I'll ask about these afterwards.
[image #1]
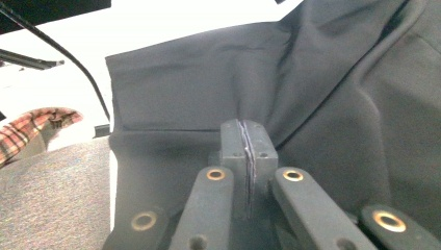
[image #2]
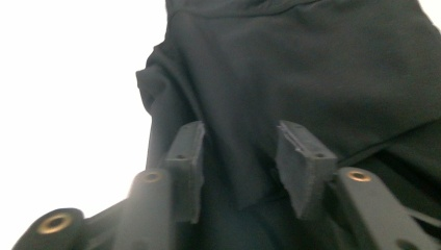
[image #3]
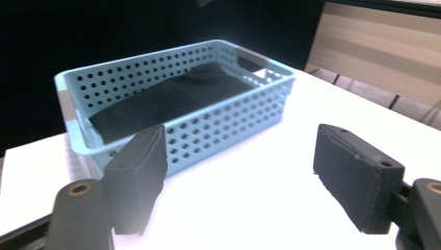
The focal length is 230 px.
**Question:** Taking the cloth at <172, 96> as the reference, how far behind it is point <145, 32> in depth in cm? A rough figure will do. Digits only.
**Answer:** 51

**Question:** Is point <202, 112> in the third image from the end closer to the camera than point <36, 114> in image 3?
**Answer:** yes

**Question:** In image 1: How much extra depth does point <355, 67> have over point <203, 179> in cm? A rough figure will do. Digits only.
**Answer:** 9

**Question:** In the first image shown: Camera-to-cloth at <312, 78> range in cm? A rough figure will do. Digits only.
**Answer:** 16

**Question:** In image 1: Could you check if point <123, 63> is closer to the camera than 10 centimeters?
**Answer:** no

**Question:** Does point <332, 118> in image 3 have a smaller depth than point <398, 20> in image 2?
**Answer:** no

